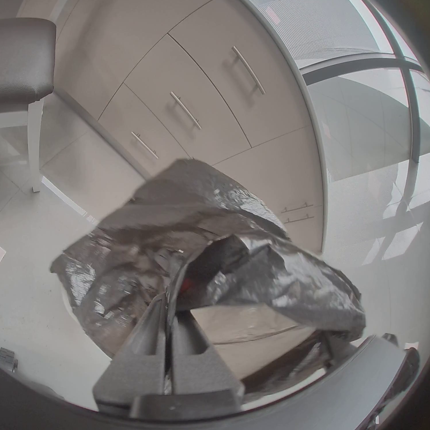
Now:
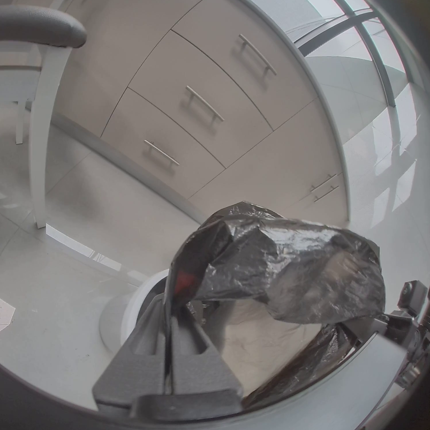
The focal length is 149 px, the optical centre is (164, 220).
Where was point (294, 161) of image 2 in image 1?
[269, 181]
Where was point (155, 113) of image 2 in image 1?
[143, 110]
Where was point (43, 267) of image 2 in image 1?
[32, 222]
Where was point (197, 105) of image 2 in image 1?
[180, 110]
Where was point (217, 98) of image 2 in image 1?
[199, 106]
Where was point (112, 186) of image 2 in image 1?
[101, 165]
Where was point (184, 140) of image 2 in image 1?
[165, 138]
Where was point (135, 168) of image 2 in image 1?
[126, 151]
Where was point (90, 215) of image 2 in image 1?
[76, 187]
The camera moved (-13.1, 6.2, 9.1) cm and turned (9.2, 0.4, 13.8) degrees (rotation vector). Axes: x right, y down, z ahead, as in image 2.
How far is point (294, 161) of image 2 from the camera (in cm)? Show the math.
Match in image 1: (269, 181)
Lens distortion: too large to triangulate
Estimated depth ≈ 43.7 cm
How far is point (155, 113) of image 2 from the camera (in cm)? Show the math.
Match in image 1: (143, 110)
Lens distortion: too large to triangulate
Estimated depth ≈ 42.7 cm
